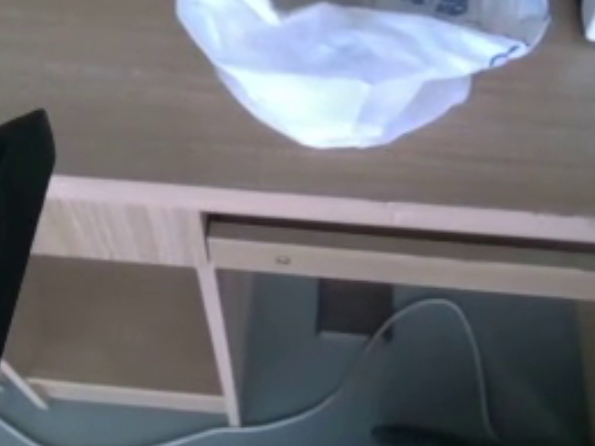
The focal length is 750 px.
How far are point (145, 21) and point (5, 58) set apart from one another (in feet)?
0.306

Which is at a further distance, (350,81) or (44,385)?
(44,385)

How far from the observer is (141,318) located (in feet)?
3.277

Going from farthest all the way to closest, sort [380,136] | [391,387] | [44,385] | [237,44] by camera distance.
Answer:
[391,387] → [44,385] → [380,136] → [237,44]

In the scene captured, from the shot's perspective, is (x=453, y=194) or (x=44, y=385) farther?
(x=44, y=385)

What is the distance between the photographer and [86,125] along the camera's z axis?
1.478ft

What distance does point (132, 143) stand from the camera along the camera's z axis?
0.445 meters

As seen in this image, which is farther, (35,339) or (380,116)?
(35,339)

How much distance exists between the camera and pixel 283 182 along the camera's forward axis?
1.434 feet

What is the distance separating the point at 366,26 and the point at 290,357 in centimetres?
75.9

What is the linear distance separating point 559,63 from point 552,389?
2.298ft

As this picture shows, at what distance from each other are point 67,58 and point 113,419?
0.692 meters

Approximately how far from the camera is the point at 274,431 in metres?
1.046

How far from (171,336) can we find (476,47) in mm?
678

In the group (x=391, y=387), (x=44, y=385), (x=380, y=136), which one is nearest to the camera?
(x=380, y=136)

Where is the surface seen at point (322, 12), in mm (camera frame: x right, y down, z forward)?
(13, -110, 390)

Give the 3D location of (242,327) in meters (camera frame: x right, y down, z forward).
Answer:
(-0.062, 0.117, 0.870)

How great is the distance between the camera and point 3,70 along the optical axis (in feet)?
1.540

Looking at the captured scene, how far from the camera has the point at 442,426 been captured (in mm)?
1053

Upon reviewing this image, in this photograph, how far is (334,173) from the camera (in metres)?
0.441

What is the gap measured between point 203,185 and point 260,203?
35 mm

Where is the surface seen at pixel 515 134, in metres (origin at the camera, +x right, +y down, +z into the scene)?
(0.132, -0.054, 0.463)

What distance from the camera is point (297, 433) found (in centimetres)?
104.5
